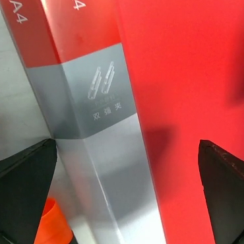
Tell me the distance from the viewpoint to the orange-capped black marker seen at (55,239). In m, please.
0.159 m.

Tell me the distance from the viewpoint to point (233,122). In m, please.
0.214 m.

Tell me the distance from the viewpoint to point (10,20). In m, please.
0.115 m.

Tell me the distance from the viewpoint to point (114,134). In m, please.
0.139 m.

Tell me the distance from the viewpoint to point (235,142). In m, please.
0.224 m.

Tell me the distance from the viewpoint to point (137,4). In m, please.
0.136 m.

